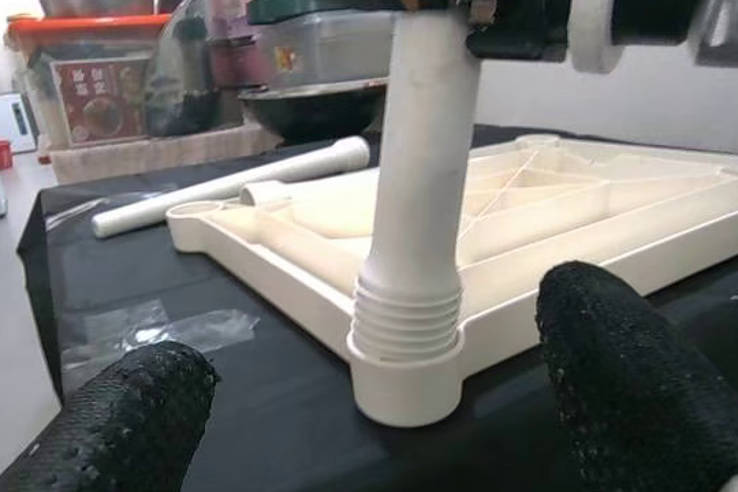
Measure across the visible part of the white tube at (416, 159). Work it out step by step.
Real size: about 17.3 cm
Edges: (400, 426), (425, 14)
Size in pixels = sqrt((425 - 400)^2 + (426 - 14)^2) = 413 px
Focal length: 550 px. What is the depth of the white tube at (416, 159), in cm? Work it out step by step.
Distance = focal length * real size / size in pixels = 550 * 17.3 / 413 = 23.0 cm
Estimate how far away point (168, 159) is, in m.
1.393
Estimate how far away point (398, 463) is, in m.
0.249
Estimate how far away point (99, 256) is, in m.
0.548
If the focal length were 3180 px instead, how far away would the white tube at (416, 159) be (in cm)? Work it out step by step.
Distance = focal length * real size / size in pixels = 3180 * 17.3 / 413 = 133.2 cm
